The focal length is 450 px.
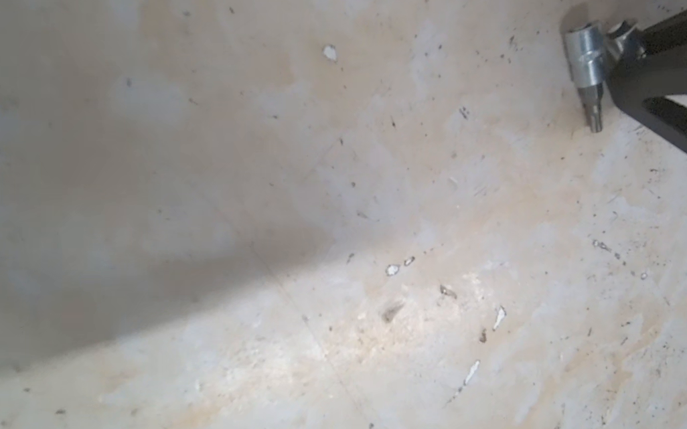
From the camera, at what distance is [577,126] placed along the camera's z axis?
15.2 cm

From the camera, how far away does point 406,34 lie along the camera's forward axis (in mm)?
129

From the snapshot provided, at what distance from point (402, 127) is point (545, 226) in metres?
0.066

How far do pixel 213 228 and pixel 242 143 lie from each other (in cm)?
2.3

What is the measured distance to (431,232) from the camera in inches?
5.74

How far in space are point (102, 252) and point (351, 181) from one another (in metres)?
0.069

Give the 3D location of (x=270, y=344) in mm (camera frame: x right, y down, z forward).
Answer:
(-22, 37, 139)

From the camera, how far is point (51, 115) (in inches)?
4.36

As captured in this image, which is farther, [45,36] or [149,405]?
[149,405]

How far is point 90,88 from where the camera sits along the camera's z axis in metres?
0.111

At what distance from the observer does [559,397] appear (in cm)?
17.9

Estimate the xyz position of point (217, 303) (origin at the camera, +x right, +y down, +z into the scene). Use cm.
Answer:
(-3.6, 2.4, 13.2)

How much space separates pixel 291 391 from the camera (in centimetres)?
14.4

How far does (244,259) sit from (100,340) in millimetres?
42

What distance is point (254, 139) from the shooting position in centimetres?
12.4

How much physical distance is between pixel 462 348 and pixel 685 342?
0.119 meters

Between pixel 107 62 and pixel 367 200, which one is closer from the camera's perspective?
pixel 107 62

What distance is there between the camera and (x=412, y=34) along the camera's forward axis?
0.129m

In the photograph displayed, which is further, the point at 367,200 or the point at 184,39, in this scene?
the point at 367,200

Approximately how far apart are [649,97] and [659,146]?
0.173ft

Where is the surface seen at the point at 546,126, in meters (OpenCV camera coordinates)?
(0.069, -0.028, 0.149)
